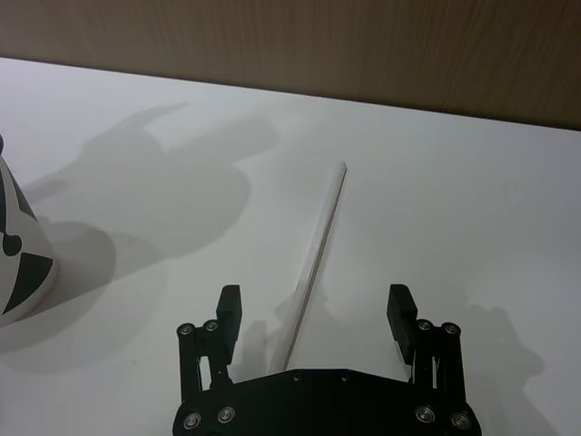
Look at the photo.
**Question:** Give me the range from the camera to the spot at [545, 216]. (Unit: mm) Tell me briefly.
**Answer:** It's roughly 255 millimeters from the lens.

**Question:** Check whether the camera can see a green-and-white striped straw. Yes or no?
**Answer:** no

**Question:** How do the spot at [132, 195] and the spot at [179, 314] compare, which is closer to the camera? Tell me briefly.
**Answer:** The spot at [179, 314] is in front.

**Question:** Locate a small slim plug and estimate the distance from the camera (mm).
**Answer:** I don't see a small slim plug.

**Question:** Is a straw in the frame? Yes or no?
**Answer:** yes

